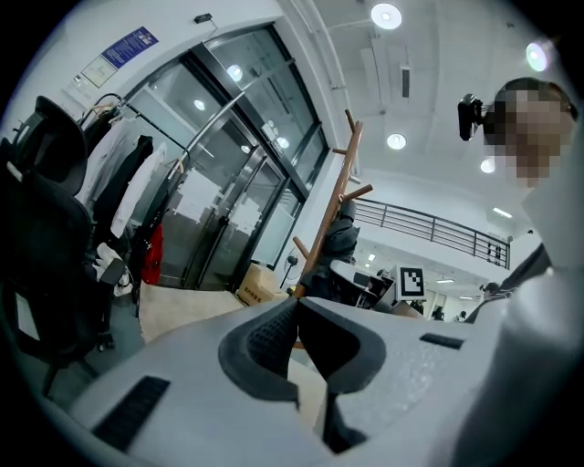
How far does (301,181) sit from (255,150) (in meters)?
1.34

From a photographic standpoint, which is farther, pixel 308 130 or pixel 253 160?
pixel 308 130

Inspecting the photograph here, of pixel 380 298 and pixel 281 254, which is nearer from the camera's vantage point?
pixel 380 298

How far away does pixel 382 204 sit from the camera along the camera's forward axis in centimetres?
358.0

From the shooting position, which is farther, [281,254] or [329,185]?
[329,185]

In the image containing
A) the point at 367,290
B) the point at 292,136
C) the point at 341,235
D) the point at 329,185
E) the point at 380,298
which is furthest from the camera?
the point at 329,185

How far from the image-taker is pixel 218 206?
5.492 feet

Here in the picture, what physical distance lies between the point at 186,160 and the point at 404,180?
5373 millimetres

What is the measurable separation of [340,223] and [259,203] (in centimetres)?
211.8

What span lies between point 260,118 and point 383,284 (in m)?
2.33

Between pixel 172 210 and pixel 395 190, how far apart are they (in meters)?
5.18

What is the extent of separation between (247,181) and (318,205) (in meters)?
1.94

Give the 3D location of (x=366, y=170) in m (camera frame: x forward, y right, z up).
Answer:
(4.296, 2.571, 2.161)

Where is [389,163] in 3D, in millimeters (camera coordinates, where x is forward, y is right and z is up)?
(3755, 3171, 2242)

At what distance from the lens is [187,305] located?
4.175ft

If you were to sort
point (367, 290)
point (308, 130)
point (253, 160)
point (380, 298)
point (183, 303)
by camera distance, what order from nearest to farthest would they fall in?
point (380, 298), point (367, 290), point (183, 303), point (253, 160), point (308, 130)

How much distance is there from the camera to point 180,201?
4.155 ft

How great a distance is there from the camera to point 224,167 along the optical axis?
1.58 meters

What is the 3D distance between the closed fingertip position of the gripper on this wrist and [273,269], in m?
3.09

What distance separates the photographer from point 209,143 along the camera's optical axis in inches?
51.73

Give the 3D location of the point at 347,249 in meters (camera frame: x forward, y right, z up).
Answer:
(0.251, 0.102, -0.035)

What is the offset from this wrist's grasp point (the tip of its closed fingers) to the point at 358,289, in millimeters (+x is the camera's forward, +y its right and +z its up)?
(100, 101, -46)

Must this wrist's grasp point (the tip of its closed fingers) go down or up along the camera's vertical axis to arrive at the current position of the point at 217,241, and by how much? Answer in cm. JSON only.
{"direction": "down", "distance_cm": 8.6}

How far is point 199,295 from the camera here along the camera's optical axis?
1585 mm

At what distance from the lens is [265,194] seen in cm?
228.4

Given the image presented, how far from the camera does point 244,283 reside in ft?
7.00

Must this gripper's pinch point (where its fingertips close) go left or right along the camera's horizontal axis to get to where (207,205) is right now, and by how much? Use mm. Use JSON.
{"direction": "left", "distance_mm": 1086}
